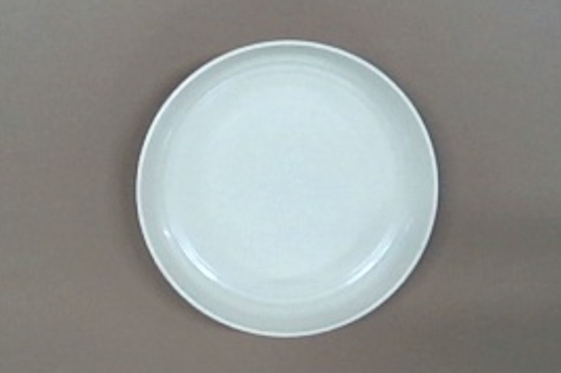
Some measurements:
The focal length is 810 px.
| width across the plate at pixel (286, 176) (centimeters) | 20 |
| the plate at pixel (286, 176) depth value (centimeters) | 55 |
